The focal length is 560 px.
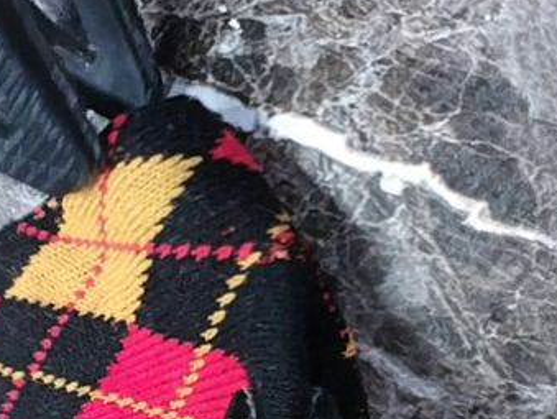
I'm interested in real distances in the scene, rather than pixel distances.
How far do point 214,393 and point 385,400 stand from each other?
0.031 m

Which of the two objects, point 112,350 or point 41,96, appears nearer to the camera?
point 41,96

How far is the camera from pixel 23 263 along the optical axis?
120mm

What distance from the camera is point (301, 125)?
0.371 feet

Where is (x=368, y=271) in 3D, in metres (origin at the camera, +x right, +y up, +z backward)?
(0.017, -0.012, -0.104)

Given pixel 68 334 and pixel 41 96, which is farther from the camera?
pixel 68 334

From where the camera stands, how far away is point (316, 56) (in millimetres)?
114

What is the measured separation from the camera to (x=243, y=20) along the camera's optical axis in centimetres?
12.2

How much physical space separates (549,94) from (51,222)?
0.108m

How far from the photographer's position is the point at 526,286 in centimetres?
9.3

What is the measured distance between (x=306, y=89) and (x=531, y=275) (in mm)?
58

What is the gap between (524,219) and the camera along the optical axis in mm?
95

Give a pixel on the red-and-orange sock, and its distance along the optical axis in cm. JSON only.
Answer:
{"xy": [78, 390], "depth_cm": 11.0}

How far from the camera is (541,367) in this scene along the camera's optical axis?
0.296 ft

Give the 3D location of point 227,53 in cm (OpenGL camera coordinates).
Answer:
(-1.1, 3.5, -12.2)

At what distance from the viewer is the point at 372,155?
107mm

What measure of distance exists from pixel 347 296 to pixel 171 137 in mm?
46
